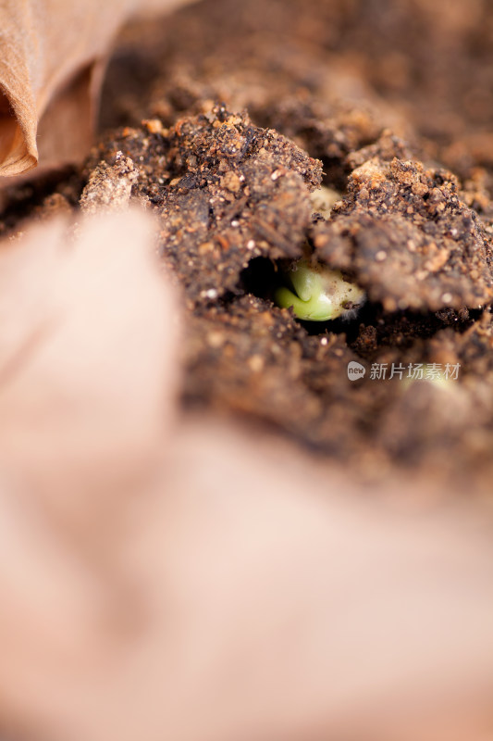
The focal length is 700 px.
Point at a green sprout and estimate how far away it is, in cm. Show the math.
Position in the image: (318, 293)
Edge pixels: (277, 288), (363, 300)
Size in the image = sqrt((363 - 277)^2 + (300 - 288)^2) = 87 px
Physical size: about 1.0 cm
Depth = focal length * physical size / size in the image = 700 * 1.0 / 87 = 8.0 cm
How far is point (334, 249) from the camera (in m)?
0.073
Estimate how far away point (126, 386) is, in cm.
6.7
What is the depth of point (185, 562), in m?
0.068
